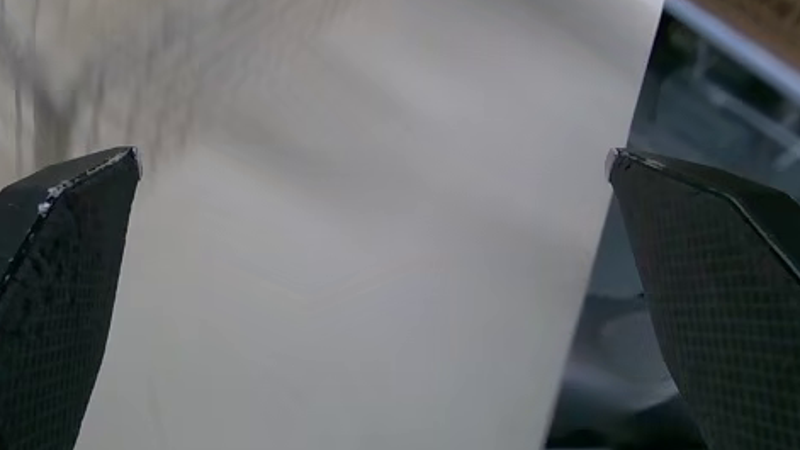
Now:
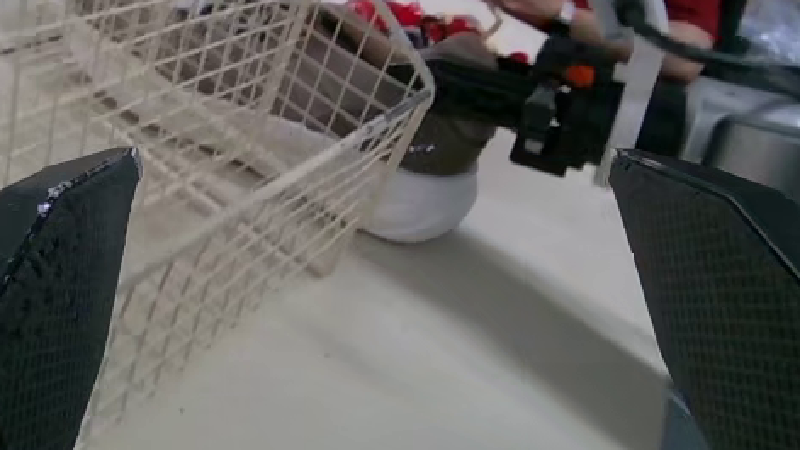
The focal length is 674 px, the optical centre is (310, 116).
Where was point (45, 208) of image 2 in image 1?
on the gripper
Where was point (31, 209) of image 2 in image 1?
on the gripper
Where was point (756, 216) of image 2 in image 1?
on the gripper
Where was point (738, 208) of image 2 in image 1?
on the gripper
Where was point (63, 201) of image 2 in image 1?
on the gripper
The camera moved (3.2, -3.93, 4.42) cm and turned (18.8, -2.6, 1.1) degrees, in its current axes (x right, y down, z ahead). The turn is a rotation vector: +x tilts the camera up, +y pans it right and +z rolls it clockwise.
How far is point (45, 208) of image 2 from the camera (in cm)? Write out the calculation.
Same point in image 1: it moves with the camera, so can't triangulate
Depth ≈ 7.1 cm
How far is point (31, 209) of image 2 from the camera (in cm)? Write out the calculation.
Same point in image 1: it moves with the camera, so can't triangulate
Depth ≈ 7.1 cm
